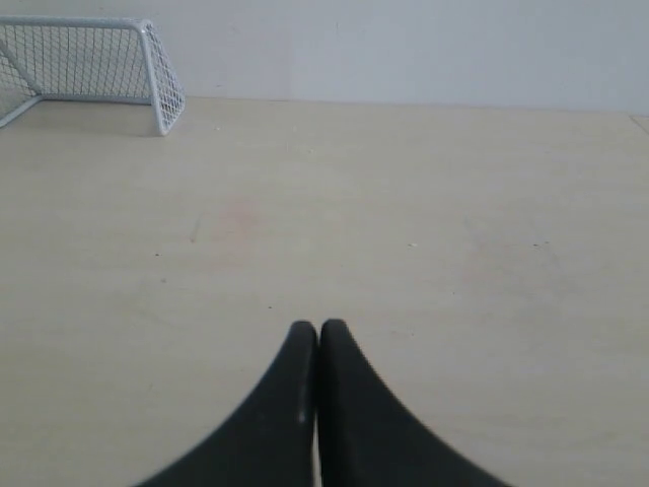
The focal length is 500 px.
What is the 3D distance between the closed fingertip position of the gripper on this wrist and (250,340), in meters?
0.233

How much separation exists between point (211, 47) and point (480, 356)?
0.501 meters

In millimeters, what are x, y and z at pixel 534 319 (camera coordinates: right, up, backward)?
(153, -69, -363)

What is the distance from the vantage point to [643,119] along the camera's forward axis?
0.647 meters

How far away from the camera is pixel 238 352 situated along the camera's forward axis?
334 mm

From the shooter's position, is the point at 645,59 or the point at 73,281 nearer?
the point at 73,281

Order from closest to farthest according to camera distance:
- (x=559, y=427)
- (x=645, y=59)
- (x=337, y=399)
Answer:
(x=337, y=399)
(x=559, y=427)
(x=645, y=59)

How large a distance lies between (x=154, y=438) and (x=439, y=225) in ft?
0.942

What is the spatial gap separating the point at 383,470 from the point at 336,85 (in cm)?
63.1

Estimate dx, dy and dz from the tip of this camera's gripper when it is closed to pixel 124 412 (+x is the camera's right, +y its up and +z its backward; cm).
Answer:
(-11.7, -8.0, -17.7)

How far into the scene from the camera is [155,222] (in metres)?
0.450

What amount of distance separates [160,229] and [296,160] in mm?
172

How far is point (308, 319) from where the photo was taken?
359mm

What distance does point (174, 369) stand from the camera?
1.057 feet

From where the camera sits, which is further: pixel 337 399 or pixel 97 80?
pixel 97 80

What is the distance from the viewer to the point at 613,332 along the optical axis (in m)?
0.353

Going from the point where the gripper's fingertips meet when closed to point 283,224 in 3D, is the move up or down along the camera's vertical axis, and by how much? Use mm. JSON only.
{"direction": "up", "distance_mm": 30}

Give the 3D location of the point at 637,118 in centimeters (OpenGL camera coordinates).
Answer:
(40.4, 13.5, -64.9)

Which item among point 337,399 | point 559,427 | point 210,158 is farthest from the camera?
point 210,158

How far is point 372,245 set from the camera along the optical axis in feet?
1.404

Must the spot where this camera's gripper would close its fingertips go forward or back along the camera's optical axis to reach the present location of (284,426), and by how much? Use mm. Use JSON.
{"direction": "back", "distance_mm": 47}

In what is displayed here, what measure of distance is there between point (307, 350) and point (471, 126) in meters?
0.574

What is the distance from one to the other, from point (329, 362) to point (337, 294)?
0.938ft

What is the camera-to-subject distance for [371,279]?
39.3 centimetres

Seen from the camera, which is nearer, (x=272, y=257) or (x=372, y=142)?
(x=272, y=257)

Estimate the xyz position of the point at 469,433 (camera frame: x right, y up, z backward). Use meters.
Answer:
(0.084, -0.121, -0.290)

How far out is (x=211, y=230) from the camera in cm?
44.1
